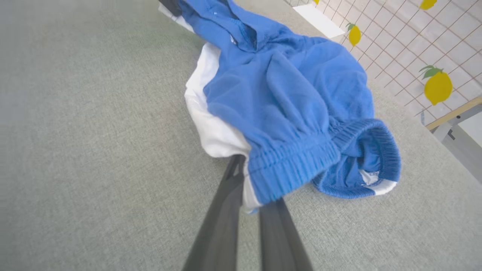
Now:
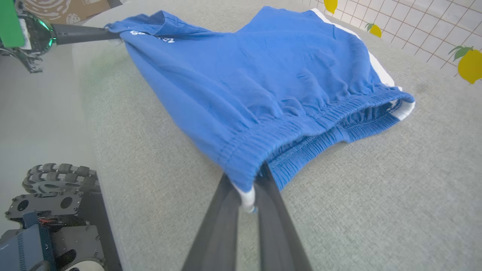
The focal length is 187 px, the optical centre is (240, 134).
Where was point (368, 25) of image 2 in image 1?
[349, 24]
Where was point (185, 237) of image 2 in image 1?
out of view
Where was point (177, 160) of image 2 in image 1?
[61, 217]
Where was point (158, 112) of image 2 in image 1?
[50, 140]
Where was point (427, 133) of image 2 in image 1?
[363, 203]
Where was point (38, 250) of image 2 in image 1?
out of view
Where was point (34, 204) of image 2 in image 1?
out of view
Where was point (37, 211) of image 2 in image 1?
out of view
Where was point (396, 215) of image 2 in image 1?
out of view
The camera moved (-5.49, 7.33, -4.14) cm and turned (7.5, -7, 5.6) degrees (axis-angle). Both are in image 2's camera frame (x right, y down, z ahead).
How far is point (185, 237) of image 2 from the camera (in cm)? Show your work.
Match in image 1: out of view, so can't triangulate
Depth by eye ≈ 15.3 cm
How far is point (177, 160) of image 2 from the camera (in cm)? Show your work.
Match in image 1: (61, 217)
Lens distortion: too large to triangulate
Depth by eye ≈ 19.1 cm
